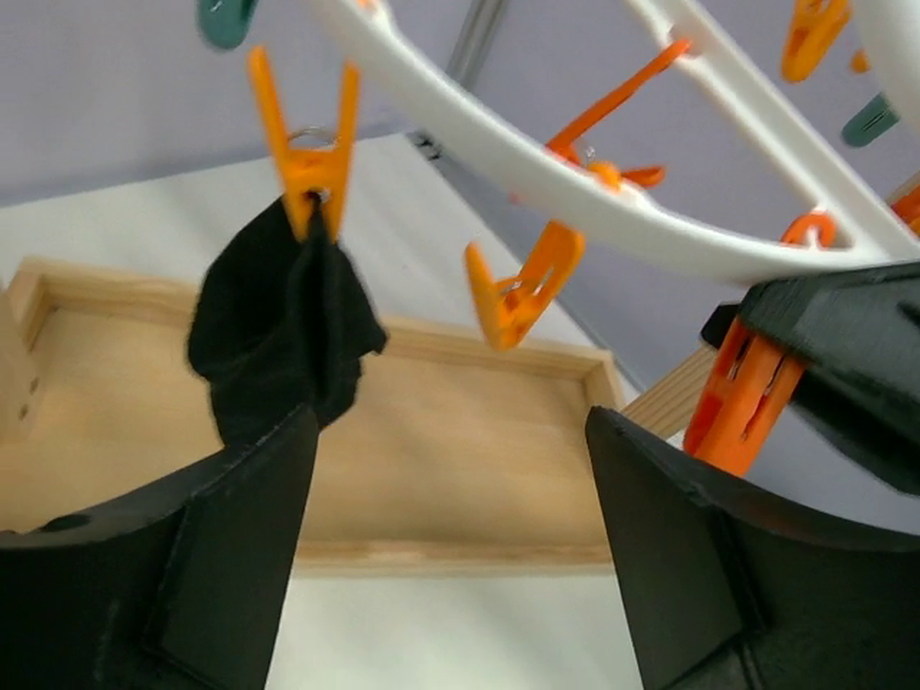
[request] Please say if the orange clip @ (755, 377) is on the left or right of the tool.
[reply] Right
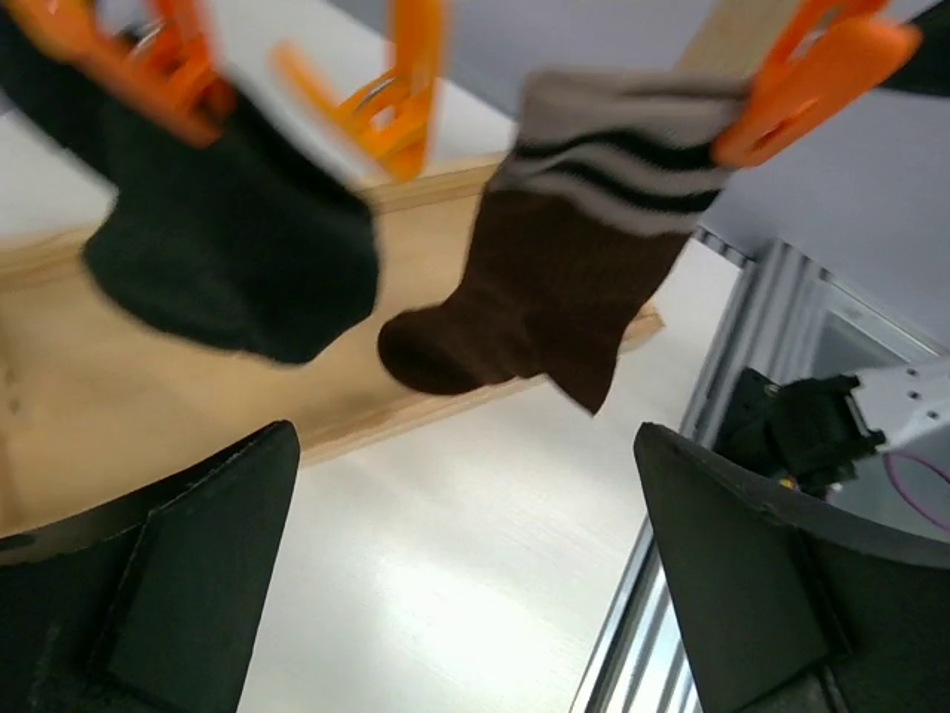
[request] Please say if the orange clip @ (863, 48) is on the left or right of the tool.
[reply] Right
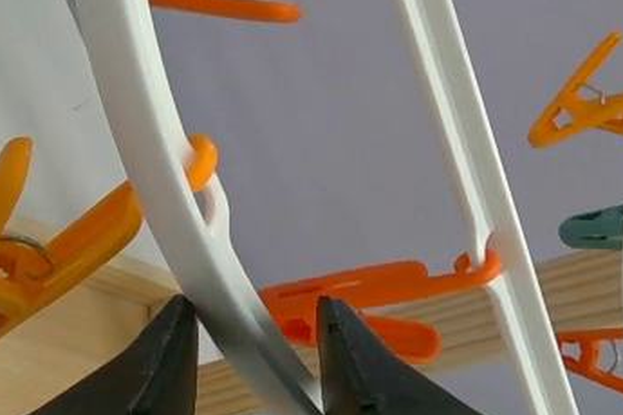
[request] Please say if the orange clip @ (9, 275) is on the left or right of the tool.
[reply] Left
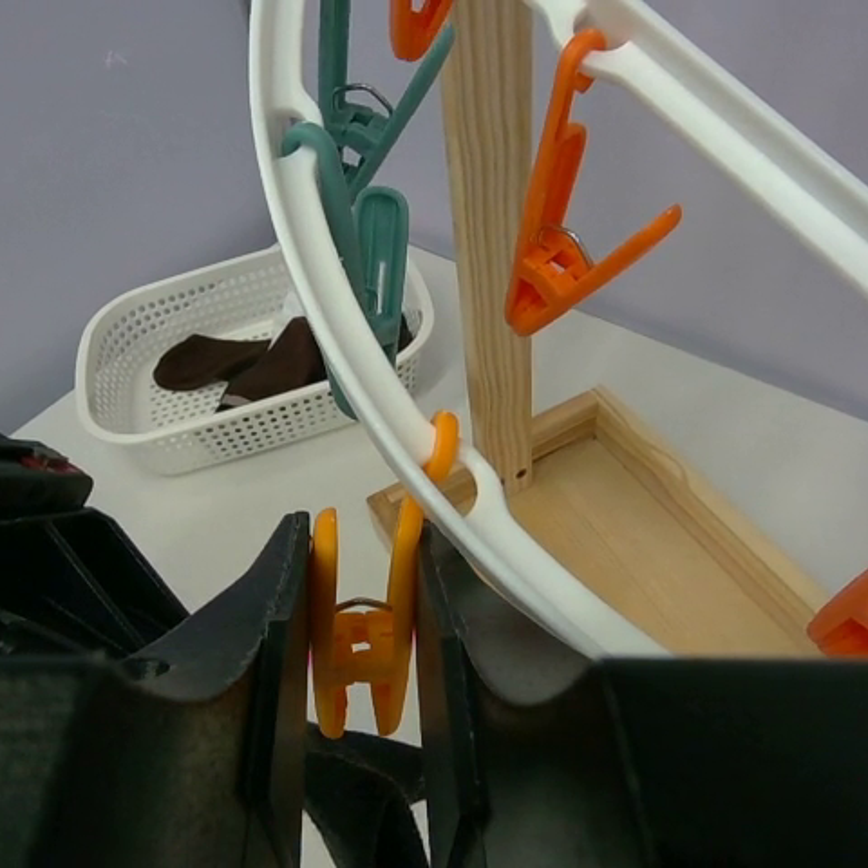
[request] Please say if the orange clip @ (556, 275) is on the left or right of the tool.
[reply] Right
